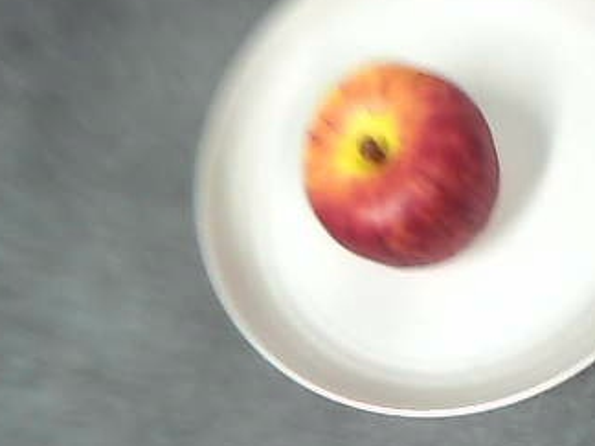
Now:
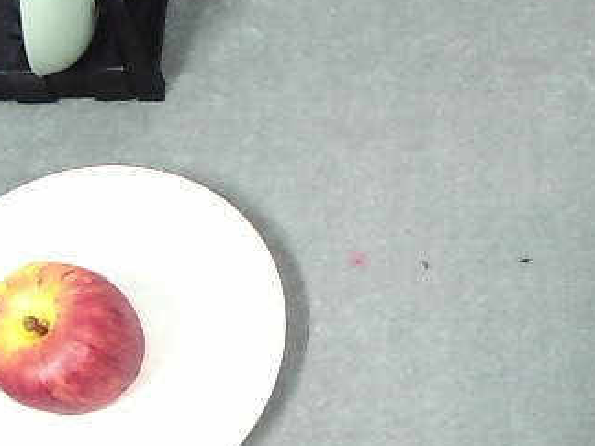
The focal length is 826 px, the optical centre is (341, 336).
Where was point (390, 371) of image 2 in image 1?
out of view
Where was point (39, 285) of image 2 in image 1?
[383, 97]
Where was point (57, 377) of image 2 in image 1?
[394, 222]
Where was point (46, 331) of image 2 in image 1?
[387, 160]
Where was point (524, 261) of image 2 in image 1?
out of view
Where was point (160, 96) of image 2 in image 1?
out of view
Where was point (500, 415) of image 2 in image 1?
out of view
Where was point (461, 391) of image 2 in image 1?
out of view
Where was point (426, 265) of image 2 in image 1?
out of view
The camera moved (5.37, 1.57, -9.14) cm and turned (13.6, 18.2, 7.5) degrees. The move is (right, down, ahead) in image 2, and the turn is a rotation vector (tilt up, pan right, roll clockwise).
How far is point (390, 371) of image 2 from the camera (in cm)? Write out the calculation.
Same point in image 1: out of view, so can't triangulate
Depth: about 42.4 cm
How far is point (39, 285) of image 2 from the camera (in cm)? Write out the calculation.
Same point in image 1: (383, 97)
Lens distortion: small
With the camera's turn undone = (383, 97) rotated by (-13.6, -18.2, -7.5) degrees = (99, 309)
Shift in x = 99 - 39 = 60 px
Pixels from centre = 99 - 341 = -242 px
Depth = (focal length * move right - pixels from centre * move ahead) / shift = (826 * 5.37 - (-242) * (-9.14)) / 60 = (4435.62 - 2211.88) / 60 = 2223.74 / 60 = 37.1 cm
